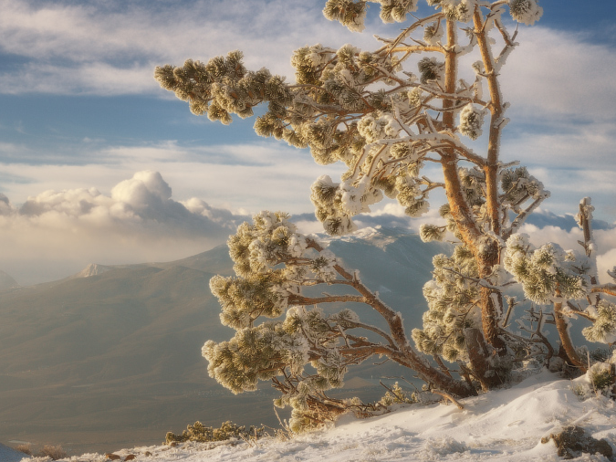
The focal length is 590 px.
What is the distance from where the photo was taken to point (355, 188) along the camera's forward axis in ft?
34.4

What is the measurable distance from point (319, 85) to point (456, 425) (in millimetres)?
6551

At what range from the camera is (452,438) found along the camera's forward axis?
7728mm

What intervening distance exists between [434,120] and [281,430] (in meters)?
6.59

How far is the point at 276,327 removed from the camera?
10.5 m

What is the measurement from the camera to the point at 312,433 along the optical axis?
34.7 ft

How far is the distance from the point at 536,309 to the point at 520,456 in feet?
20.0

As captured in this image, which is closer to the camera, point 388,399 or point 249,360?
point 249,360

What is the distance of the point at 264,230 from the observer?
10.5m

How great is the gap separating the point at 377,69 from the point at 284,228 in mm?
3731

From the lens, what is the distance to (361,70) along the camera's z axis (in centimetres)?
1139

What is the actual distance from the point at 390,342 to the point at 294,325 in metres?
1.97

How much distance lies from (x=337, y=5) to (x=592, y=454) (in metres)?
8.96

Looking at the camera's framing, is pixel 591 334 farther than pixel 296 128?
No

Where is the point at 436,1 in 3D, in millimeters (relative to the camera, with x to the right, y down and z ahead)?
(2249, -4055, 10430)

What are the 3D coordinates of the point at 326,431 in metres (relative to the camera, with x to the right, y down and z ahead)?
(0.29, 3.44, 10.45)

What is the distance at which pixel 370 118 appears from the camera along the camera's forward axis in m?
10.9

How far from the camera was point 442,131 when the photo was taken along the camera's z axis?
10647 millimetres

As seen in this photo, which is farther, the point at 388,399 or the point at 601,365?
the point at 388,399

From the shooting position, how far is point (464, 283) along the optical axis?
37.7ft

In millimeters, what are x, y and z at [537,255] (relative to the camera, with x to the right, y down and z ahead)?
(3252, 328, 8737)
